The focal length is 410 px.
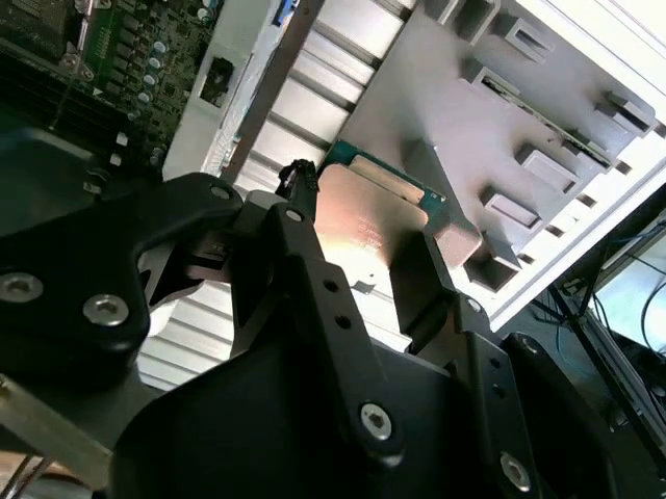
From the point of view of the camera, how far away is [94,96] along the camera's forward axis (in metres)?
0.321

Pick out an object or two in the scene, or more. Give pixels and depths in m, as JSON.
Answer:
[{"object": "cpu", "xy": [369, 222], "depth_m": 0.153}]

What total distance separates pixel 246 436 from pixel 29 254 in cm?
4.7

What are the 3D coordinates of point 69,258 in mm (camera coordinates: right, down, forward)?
(-46, 2, 71)

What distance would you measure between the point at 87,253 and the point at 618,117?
368 millimetres

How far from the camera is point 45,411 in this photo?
60 millimetres

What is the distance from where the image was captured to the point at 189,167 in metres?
0.192

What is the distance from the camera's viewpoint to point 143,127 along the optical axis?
334mm

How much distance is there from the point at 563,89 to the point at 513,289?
0.701 feet

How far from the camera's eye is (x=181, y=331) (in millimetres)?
497

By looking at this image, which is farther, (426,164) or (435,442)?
(426,164)

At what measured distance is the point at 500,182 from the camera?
371 mm

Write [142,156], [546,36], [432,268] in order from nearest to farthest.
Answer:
[432,268] → [546,36] → [142,156]

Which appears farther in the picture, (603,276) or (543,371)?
(603,276)

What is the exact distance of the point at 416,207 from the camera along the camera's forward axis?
0.491 feet

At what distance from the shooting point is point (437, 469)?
0.070 metres

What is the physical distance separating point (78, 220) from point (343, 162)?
86 millimetres

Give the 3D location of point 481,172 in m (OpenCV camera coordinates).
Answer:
(0.133, -0.066, 0.366)
